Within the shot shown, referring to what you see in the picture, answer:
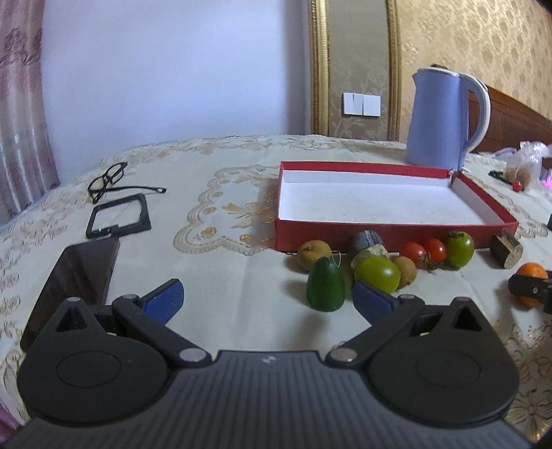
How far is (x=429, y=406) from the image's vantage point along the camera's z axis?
1.39 inches

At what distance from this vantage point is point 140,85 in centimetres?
85.2

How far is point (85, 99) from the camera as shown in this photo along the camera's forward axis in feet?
2.681

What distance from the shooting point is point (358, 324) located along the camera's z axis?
16.5 centimetres

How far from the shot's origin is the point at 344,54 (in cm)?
82.9

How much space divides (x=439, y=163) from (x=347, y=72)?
24.19 inches

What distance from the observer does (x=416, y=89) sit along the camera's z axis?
1.514 ft

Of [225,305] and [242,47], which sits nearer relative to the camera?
[225,305]

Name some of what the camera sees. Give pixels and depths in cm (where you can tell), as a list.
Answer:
- dark green avocado [325,285]: 17.1 cm
- dark phone [76,276]: 19.3 cm
- blue kettle [442,121]: 42.1 cm
- orange [532,269]
- shallow red box [390,231]: 22.0 cm

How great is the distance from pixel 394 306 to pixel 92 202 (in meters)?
0.453

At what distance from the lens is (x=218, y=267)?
0.744ft

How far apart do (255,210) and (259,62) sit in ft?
2.739

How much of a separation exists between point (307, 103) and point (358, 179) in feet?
2.281

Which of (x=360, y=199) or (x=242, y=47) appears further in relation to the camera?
(x=242, y=47)

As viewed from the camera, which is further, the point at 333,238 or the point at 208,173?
the point at 208,173

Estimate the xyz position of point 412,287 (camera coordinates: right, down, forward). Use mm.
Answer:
(122, 59, 190)

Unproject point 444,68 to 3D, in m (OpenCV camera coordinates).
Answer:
(0.859, -0.739, 0.880)

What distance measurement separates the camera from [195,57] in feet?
2.760
